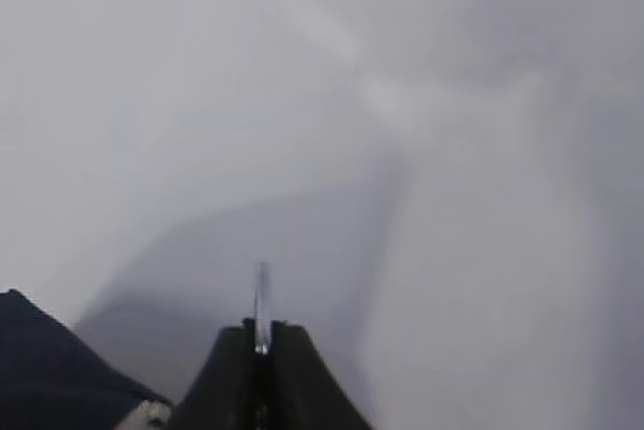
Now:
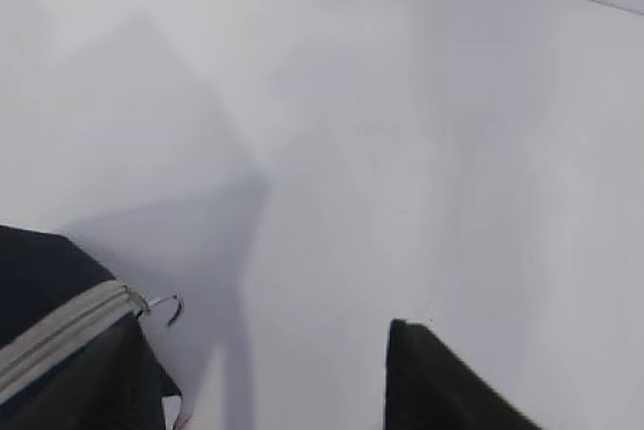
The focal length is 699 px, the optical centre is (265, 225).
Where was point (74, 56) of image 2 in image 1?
[80, 7]
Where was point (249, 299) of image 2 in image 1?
[347, 342]
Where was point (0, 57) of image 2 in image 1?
out of view
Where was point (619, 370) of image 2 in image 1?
out of view
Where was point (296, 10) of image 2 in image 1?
out of view
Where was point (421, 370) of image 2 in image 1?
on the gripper
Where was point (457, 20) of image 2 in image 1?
out of view
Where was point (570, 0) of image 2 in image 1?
out of view
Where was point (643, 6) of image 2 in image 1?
out of view
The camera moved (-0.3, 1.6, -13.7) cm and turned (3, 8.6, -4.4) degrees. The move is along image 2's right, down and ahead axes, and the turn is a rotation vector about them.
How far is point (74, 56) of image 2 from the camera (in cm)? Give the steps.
Same point in image 1: (80, 7)
Lens distortion: small
Corrected for the turn = (80, 7) rotated by (-3, -8.6, 4.4) degrees = (-17, 19)
Parallax in x = -17 - 74 = -91 px
Pixels from centre = -17 - 265 = -282 px
Depth = (focal length * move right - pixels from centre * move ahead) / parallax = (699 * (-0.3) - (-282) * (-13.7)) / (-91) = (-209.7 - 3863.4) / (-91) = -4073.1 / (-91) = 44.8 cm
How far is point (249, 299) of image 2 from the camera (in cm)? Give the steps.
Same point in image 1: (347, 342)
Lens distortion: small
Corrected for the turn = (347, 342) rotated by (-3, -8.6, 4.4) degrees = (231, 381)
Parallax in y = 381 - 299 = 82 px
Pixels from centre = 381 - 225 = 156 px
Depth = (focal length * move down - pixels from centre * move ahead) / parallax = (699 * 1.6 - 156 * (-13.7)) / 82 = (1118.4 - (-2137.2)) / 82 = 3255.6 / 82 = 39.7 cm
